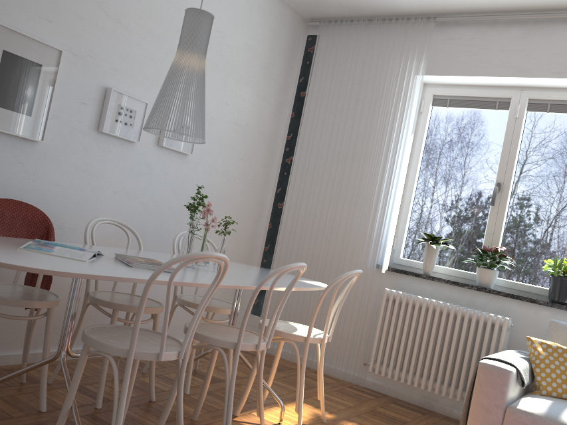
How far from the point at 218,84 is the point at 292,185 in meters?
1.13

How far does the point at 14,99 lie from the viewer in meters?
3.01

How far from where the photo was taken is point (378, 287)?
4.49 m

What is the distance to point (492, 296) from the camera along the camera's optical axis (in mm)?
4132

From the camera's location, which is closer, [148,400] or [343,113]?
[148,400]

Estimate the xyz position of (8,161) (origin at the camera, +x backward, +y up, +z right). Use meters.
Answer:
(-3.08, 0.27, -1.46)

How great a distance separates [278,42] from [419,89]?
1.26 metres

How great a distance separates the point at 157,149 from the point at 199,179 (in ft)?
1.64

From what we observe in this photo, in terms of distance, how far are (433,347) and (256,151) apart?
208cm

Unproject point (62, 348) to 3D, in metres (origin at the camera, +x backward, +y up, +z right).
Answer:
(-2.39, -0.56, -0.90)

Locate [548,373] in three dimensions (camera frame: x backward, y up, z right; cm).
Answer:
(-324, -87, 143)

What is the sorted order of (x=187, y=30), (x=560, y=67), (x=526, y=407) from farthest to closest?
(x=560, y=67), (x=526, y=407), (x=187, y=30)

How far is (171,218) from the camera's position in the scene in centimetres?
419

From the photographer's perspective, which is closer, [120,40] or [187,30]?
[187,30]

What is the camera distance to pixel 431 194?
186 inches

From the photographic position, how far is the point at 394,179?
179 inches

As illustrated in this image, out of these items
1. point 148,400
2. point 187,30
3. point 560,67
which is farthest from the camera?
point 560,67

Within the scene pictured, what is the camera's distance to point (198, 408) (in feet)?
9.81

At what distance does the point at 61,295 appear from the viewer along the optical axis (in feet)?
11.5

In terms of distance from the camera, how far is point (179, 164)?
13.7 ft

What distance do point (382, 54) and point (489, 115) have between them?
96cm

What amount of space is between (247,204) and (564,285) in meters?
2.43

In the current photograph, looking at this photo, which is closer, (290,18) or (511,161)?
(511,161)
